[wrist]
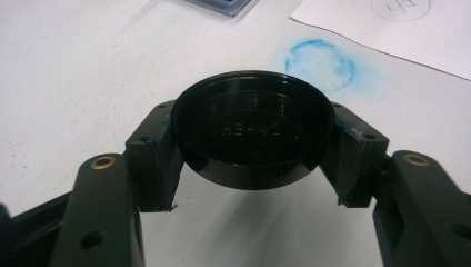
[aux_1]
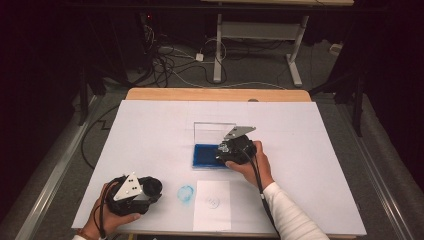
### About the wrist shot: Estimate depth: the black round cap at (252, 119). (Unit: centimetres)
10.5 cm

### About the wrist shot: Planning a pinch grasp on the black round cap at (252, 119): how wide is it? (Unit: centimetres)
5.8 cm

